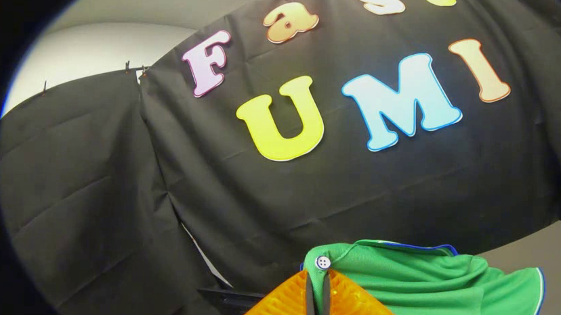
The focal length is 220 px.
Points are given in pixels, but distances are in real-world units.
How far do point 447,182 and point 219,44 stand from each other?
1.156 meters

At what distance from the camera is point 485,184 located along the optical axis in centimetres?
53.5

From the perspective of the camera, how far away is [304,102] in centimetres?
79.0

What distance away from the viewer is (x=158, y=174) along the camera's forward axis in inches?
35.97

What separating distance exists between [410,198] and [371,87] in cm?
47.2

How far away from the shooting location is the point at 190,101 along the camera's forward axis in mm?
915

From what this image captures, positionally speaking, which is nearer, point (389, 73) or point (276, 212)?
point (389, 73)

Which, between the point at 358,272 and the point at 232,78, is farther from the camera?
the point at 232,78

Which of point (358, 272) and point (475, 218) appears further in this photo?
point (475, 218)

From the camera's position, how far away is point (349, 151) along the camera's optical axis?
749 millimetres

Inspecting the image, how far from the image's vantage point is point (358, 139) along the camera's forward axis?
0.735 meters

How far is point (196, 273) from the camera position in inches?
31.71

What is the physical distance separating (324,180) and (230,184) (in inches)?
14.76

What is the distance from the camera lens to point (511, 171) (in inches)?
18.80

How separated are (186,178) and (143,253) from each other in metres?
0.427

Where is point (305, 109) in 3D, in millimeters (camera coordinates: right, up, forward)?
(87, 201, 791)

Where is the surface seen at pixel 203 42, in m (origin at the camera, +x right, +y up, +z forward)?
(-0.405, 0.643, 0.904)
